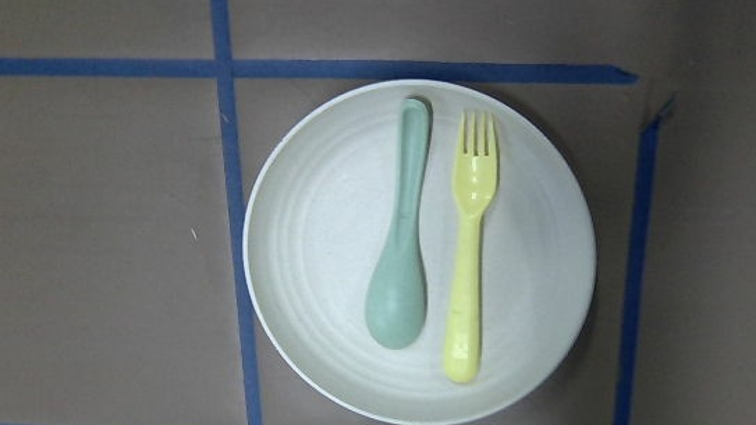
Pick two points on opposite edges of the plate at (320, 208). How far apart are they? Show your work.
Physical size ≈ 20.9 cm
Edges: (244, 253), (595, 253)
Size in the image = 595 - 244 = 351 px
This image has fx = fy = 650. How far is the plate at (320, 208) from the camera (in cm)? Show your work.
Depth = focal length · physical size / size in the image = 650 · 20.9 / 351 = 38.7 cm
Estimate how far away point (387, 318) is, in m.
0.403
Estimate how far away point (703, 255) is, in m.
0.389
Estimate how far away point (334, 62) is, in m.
0.368
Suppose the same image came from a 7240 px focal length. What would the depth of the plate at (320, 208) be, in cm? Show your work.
Depth = focal length · physical size / size in the image = 7240 · 20.9 / 351 = 431.1 cm
